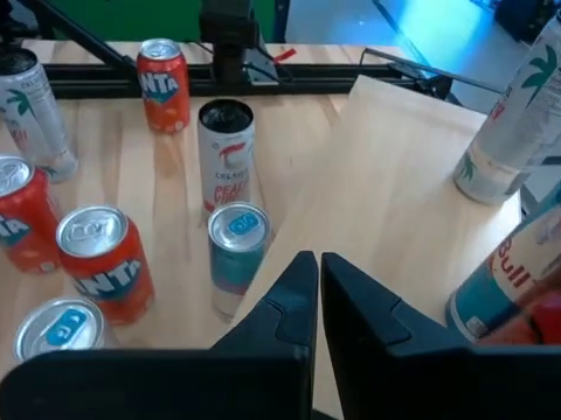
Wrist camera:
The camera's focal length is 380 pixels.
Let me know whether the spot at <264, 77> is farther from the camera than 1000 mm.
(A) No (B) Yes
A
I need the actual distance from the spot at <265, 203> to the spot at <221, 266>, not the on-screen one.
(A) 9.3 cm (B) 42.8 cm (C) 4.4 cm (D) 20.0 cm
D
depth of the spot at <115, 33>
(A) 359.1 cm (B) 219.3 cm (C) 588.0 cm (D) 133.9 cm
D
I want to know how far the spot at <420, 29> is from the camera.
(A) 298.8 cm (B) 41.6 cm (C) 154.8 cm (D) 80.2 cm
A
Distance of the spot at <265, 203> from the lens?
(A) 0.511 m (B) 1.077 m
A
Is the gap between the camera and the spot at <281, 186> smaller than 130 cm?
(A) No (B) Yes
B
